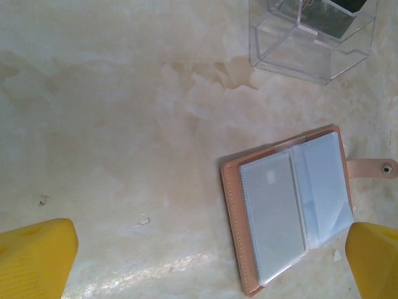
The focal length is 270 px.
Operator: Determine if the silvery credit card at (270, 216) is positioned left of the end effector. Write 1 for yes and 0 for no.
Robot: 0
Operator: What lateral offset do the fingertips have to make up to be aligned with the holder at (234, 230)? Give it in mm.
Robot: right by 17
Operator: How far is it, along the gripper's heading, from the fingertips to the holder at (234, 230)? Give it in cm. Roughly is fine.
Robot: 8
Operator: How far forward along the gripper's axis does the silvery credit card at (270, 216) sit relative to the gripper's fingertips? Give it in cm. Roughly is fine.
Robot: 10
